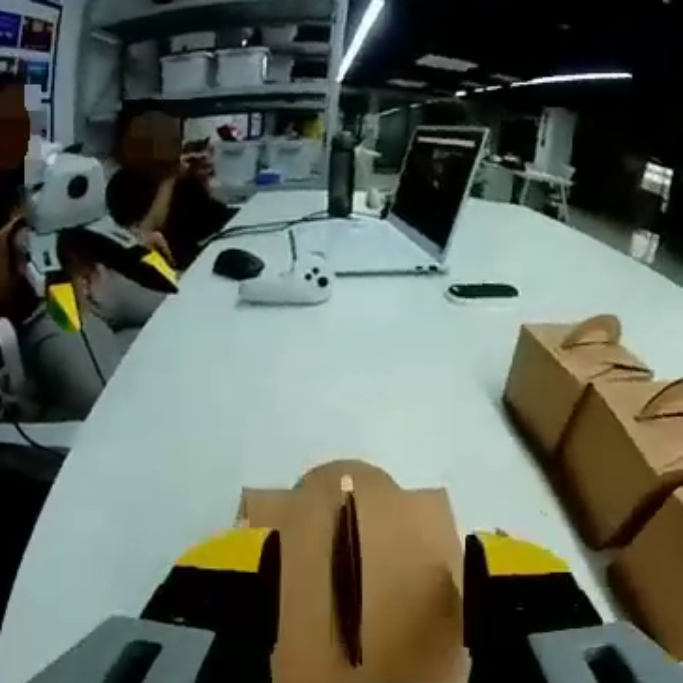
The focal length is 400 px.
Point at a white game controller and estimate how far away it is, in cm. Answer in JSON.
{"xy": [306, 286], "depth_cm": 51.9}
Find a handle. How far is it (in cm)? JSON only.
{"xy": [682, 394], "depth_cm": 21.1}
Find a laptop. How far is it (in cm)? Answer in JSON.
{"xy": [406, 242], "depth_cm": 78.8}
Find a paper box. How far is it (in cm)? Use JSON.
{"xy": [638, 441], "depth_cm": 20.3}
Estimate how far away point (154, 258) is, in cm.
32.4
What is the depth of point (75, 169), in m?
0.252
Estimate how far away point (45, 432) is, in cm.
43.1
